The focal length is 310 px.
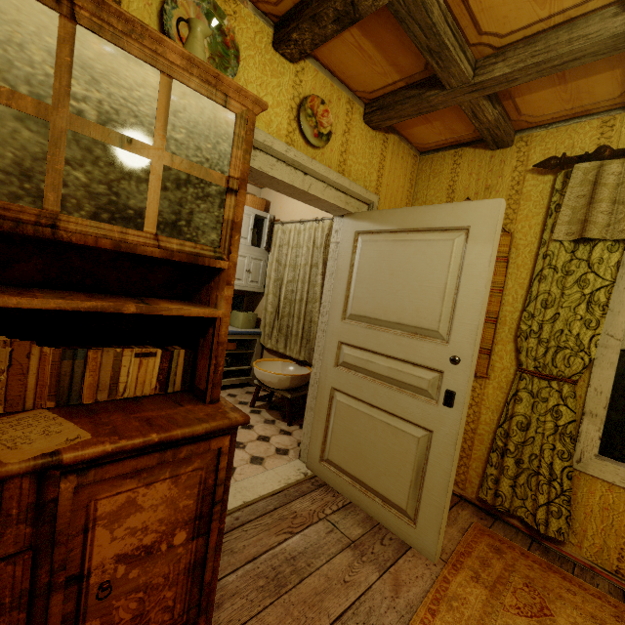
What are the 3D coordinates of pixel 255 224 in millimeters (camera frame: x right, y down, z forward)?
(-861, -1331, 4707)

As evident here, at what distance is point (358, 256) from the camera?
2.33 m

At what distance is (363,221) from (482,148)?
1.24m

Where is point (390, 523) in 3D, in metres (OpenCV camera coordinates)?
(0.50, 1.37, 2.02)

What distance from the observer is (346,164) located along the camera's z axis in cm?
230

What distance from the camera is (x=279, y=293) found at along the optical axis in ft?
13.4

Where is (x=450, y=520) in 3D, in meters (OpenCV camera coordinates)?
(0.99, 1.50, 2.25)

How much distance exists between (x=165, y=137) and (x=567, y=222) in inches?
92.7

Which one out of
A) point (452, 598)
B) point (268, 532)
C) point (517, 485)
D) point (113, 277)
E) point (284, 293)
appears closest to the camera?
point (113, 277)

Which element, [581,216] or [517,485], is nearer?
[581,216]

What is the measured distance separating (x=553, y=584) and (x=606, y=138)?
2762 millimetres

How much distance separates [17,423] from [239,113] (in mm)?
1288

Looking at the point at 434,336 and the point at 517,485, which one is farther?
the point at 517,485

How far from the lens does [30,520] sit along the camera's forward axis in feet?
2.74

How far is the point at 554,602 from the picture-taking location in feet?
5.56

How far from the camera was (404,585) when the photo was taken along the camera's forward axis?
1678 millimetres

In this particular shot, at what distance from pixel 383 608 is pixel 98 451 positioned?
1.56 meters

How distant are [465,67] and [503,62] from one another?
0.63 feet

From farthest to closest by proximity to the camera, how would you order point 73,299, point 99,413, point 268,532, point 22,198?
point 268,532 > point 99,413 > point 73,299 > point 22,198

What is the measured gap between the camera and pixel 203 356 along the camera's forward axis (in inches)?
54.1

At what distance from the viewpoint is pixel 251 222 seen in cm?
424

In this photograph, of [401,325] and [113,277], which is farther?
[401,325]

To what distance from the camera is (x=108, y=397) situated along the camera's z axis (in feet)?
3.95
